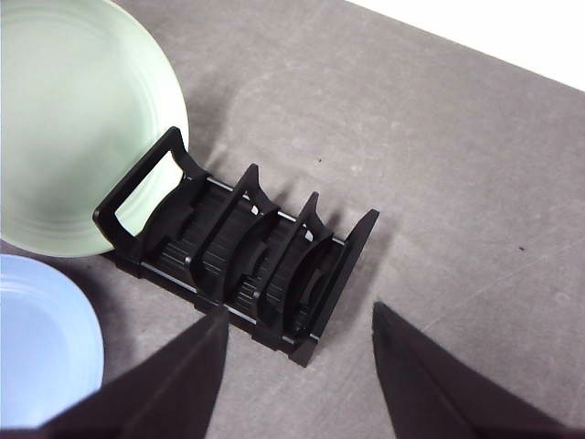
(1) How far must I push the gripper forward so the fingertips line up with the light blue plate at (51, 352)? No need to be exact.
Solution: 15 centimetres
(2) I need to center on the pale green plate at (92, 95). Shift left or right?
Solution: left
(3) Operator question: how far should I jog the arm left/right and up/down to center on the light blue plate at (51, 352)? No need to be exact.
Solution: left 19 centimetres / down 13 centimetres
